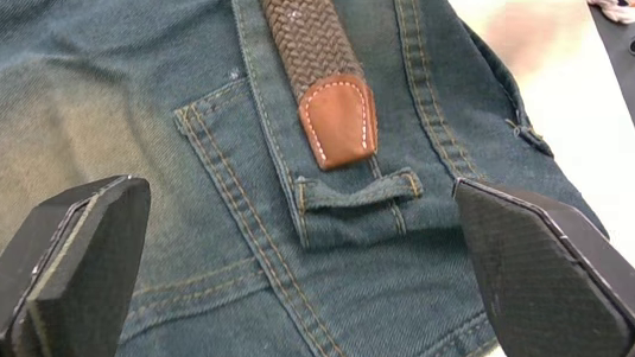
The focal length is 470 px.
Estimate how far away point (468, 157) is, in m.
0.19
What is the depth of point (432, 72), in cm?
20.8
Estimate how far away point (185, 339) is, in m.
0.16
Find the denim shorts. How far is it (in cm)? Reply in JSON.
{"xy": [77, 102], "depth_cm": 17.9}
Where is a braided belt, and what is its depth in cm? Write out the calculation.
Position in the image: (294, 8)
Edge pixels: (273, 36), (336, 15)
Size in pixels = √((336 - 273)² + (36 - 15)²) = 66 px
True size ≈ 2.9 cm
Depth = focal length · true size / size in pixels = 470 · 2.9 / 66 = 20.7 cm
